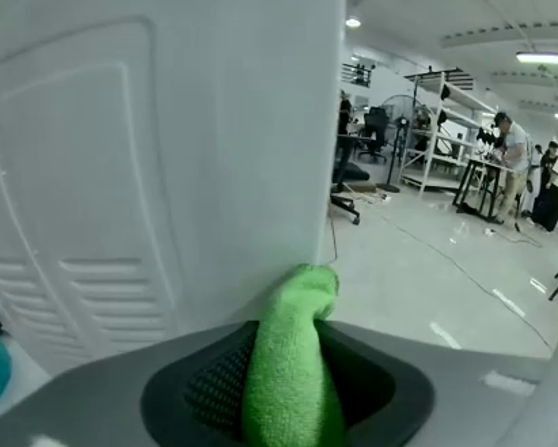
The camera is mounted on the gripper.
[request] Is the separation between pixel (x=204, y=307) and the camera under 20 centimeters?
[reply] yes
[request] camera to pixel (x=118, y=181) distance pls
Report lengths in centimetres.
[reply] 6.4 centimeters
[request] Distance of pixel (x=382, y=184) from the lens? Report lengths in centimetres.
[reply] 298.5 centimeters
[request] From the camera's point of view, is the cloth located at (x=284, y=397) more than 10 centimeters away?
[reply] no
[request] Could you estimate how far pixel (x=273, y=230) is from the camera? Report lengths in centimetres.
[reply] 8.9 centimeters
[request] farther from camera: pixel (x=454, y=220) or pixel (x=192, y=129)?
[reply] pixel (x=454, y=220)
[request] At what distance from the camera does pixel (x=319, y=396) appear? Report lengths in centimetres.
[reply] 6.8 centimeters
